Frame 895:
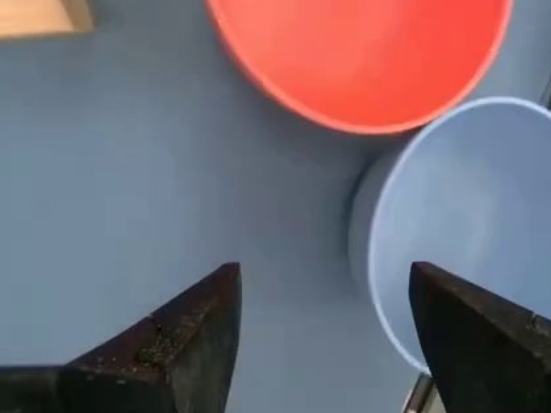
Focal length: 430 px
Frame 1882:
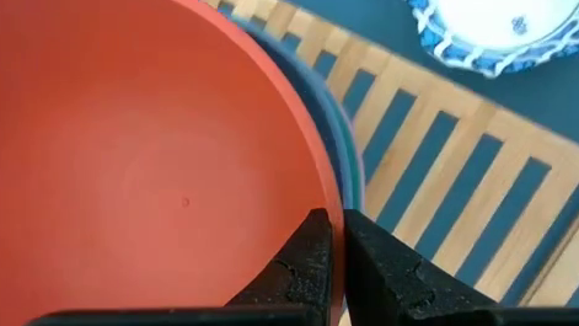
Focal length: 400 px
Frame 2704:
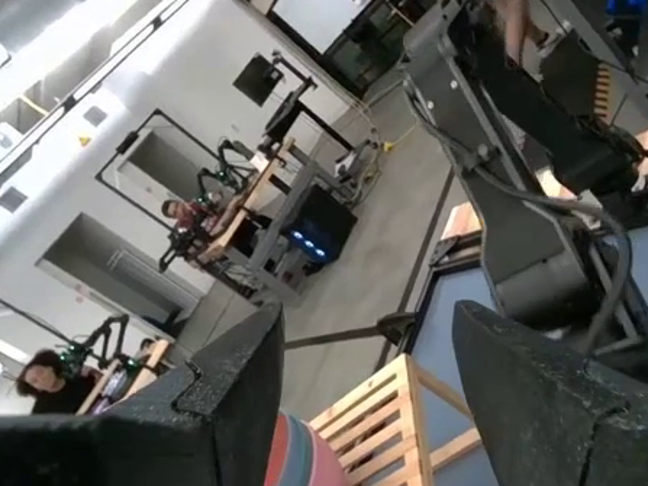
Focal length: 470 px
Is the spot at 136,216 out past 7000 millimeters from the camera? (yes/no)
no
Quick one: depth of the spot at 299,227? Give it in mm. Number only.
3355
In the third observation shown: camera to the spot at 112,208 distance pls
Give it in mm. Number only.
3870
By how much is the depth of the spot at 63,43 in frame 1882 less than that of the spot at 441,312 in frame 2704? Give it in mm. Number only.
722
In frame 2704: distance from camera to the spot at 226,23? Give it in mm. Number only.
4013
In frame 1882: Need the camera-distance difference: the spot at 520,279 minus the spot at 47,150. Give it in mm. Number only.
72
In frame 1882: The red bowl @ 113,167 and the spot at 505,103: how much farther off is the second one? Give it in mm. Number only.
219
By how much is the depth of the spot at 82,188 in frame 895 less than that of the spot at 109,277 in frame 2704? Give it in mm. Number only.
3700
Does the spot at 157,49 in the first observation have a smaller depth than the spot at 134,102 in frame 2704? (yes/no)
yes
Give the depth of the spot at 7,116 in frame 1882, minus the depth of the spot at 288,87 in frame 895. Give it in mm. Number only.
-108
